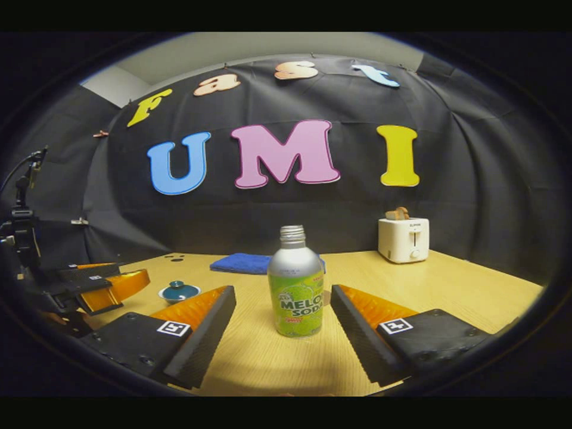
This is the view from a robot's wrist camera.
Hey, which is nearer the camera, the worktop at column 435, row 286 or the bottle at column 296, row 286? Use a full sentence. -> For the worktop at column 435, row 286 versus the bottle at column 296, row 286, closer to the camera is the bottle.
Hey, which is nearer the camera, the spot at pixel column 244, row 323 or the spot at pixel column 151, row 143? Use a full sentence. -> For the spot at pixel column 244, row 323 versus the spot at pixel column 151, row 143, closer to the camera is the spot at pixel column 244, row 323.
the depth at the spot at pixel column 159, row 162? Use a full sentence. -> The spot at pixel column 159, row 162 appears at a camera distance of 0.723 m.
Give the depth of the spot at pixel column 338, row 233 relative to the camera. Use a full sentence. -> The estimated depth of the spot at pixel column 338, row 233 from the camera is 0.715 m.
